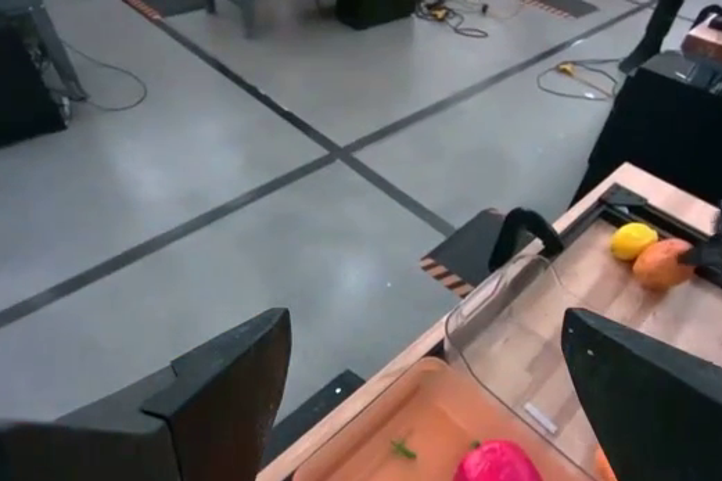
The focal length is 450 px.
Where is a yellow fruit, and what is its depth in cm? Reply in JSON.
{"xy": [634, 240], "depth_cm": 63.8}
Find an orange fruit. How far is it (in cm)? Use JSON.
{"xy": [664, 264], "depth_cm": 59.6}
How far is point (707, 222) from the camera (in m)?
0.722
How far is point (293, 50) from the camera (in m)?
2.998
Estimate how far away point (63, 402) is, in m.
1.344
